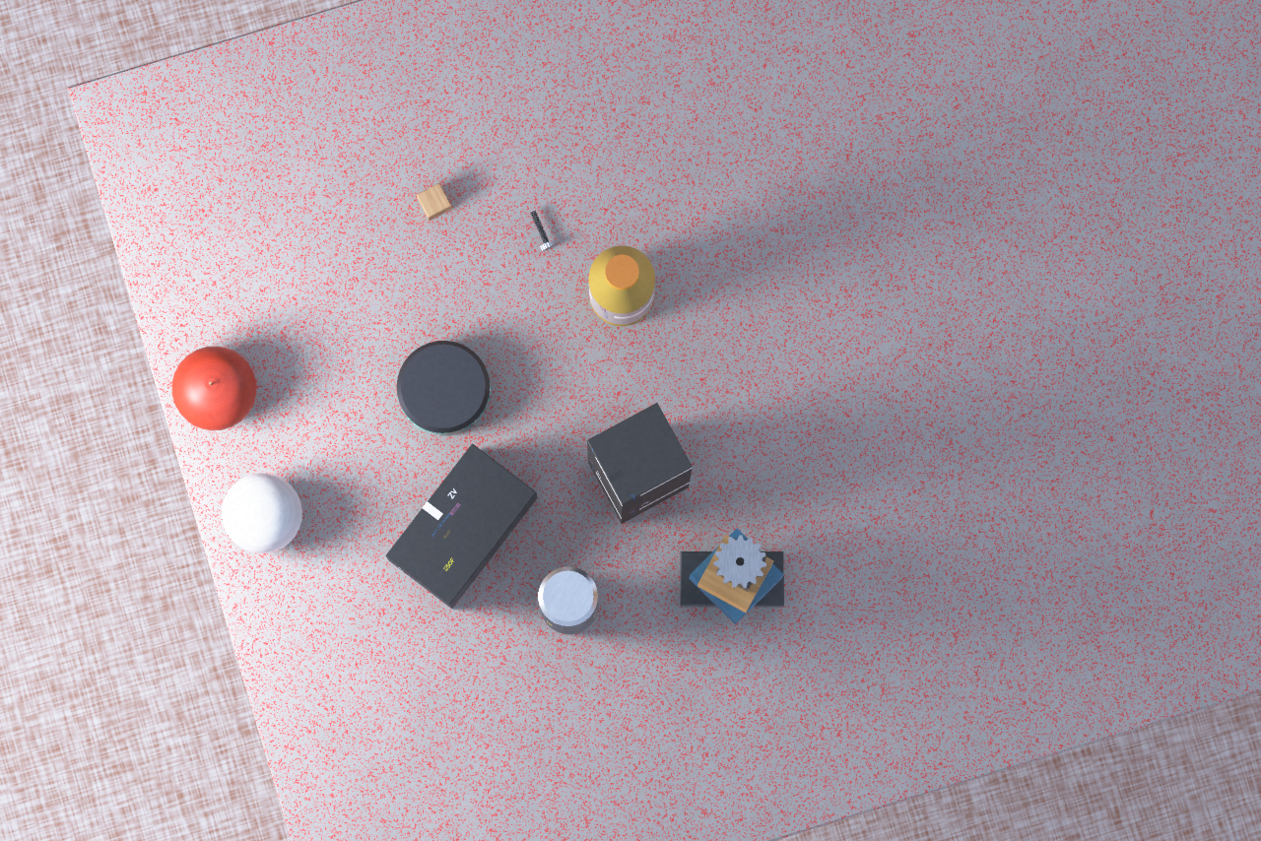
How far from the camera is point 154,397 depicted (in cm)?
499.0

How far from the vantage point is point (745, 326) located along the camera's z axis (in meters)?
4.326

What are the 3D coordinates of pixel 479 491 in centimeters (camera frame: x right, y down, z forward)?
(-13.7, 6.4, 424.7)

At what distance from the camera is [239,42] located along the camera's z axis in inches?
171.34

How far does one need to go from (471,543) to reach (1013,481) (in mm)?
502

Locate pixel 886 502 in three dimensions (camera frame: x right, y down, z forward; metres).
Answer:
(0.234, 0.075, 4.310)

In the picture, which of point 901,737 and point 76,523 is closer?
point 901,737

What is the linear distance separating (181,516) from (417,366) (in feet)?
2.495

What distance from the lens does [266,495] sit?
4.238 m

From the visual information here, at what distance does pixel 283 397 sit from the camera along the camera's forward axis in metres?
4.318

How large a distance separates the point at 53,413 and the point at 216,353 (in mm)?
765

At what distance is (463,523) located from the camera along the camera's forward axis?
4244mm

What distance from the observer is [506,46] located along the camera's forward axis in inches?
171.36

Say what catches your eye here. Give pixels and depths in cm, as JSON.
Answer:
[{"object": "box", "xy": [462, 526], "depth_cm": 424.4}]

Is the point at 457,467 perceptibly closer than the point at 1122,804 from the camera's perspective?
Yes

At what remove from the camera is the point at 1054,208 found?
4339 millimetres

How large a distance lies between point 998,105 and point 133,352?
110.4 cm
